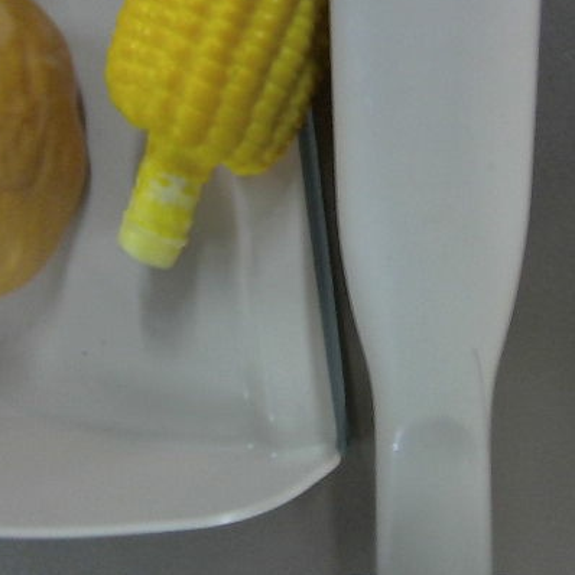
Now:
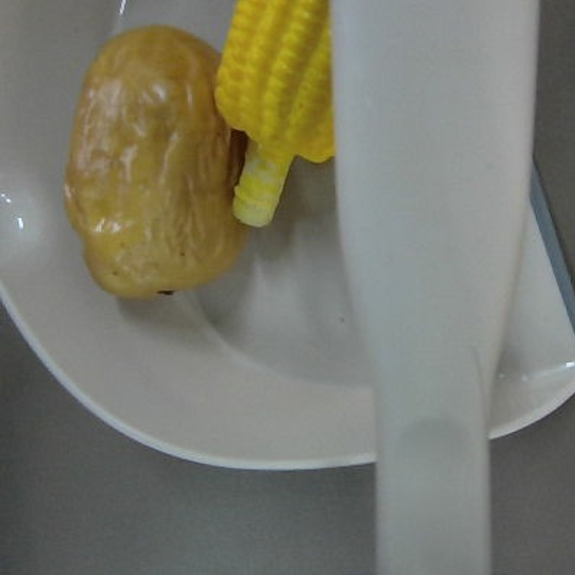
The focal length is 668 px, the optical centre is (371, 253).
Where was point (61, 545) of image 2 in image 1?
out of view
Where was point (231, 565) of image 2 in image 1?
out of view
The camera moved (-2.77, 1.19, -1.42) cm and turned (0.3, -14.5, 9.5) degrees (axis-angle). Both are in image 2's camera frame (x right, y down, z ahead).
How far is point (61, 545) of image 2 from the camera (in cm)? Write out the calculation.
Same point in image 1: out of view, so can't triangulate
Depth by eye ≈ 31.5 cm
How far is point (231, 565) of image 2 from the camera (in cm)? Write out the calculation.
Same point in image 1: out of view, so can't triangulate
Depth by eye ≈ 28.0 cm
